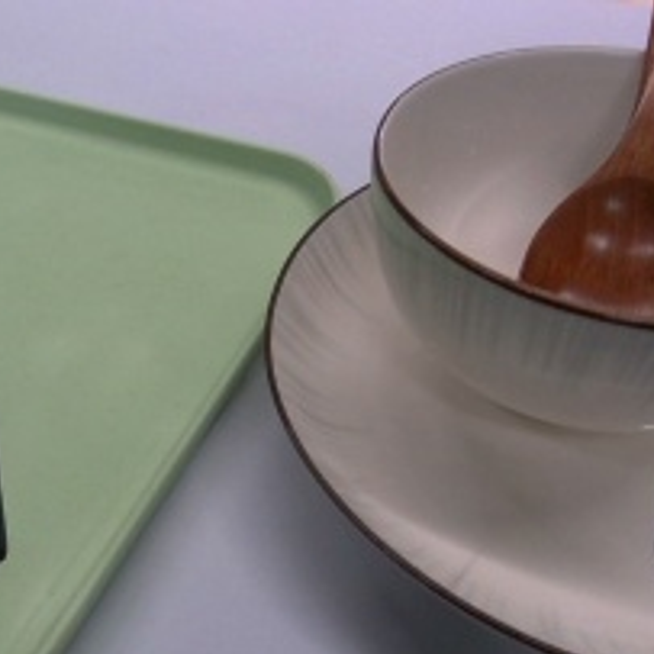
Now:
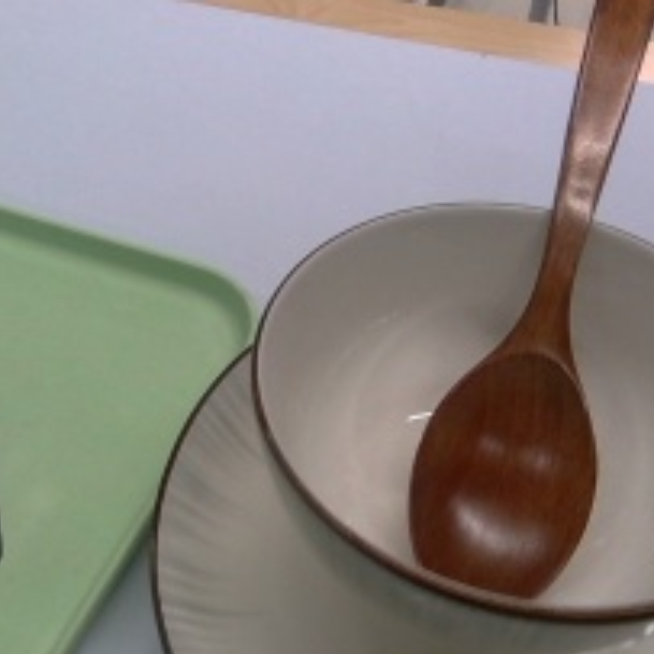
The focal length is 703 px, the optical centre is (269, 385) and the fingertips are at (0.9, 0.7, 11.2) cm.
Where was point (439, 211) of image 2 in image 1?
[522, 55]
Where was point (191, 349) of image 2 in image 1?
[269, 222]
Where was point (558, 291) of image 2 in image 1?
out of view
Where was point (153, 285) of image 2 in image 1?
[226, 170]
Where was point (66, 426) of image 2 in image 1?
[156, 288]
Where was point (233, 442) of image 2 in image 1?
[329, 283]
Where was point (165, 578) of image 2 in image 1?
[284, 383]
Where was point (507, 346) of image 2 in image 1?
[606, 170]
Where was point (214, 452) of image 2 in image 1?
[311, 290]
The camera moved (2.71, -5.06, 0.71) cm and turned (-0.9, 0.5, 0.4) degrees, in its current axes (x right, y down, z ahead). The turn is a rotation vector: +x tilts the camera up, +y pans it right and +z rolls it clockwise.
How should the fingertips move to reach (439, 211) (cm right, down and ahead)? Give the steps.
In image 1: (522, 55)
Lens distortion: small
Corrected for the turn = (522, 55) rotated by (0.9, -0.5, -0.4) degrees = (515, 41)
Parallax in y = 41 − 211 = -170 px
Pixels from centre = 41 − 385 = -344 px
Depth = (focal length × move down − pixels from centre × move ahead) / parallax = (703 × (-5.06) − (-344) × 0.71) / (-170) = (-3557.18 − (-244.24)) / (-170) = -3312.94 / (-170) = 19.5 cm
Right of the camera = (x − centre x) × depth / focal length = (439 − 269) × 19.5 / 703 = 4.7 cm
Down from the camera = (y − centre y) × depth / focal length = (211 − 385) × 19.5 / 703 = -4.8 cm
Offset = (right, down, depth) − fingertips = (4.7, -4.8, 19.5) − (0.9, 0.7, 11.2) = (3.8, -5.5, 8.3) cm
If I closed now, would that point be between the fingertips? no
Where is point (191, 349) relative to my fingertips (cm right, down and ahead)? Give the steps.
In image 1: (269, 222)
Lens distortion: small
Corrected for the turn = (269, 222) rotated by (0.9, -0.5, -0.4) degrees = (262, 210)
Parallax in y = 210 − 349 = -139 px
Pixels from centre = 210 − 385 = -175 px
Depth = (focal length × move down − pixels from centre × move ahead) / parallax = (703 × (-5.06) − (-175) × 0.71) / (-139) = (-3557.18 − (-124.25)) / (-139) = -3432.93 / (-139) = 24.7 cm
Right of the camera = (x − centre x) × depth / focal length = (191 − 269) × 24.7 / 703 = -2.7 cm
Down from the camera = (y − centre y) × depth / focal length = (349 − 385) × 24.7 / 703 = -1.3 cm
Offset = (right, down, depth) − fingertips = (-2.7, -1.3, 24.7) − (0.9, 0.7, 11.2) = (-3.6, -2.0, 13.5) cm
If I closed now, would that point be between the fingertips? no
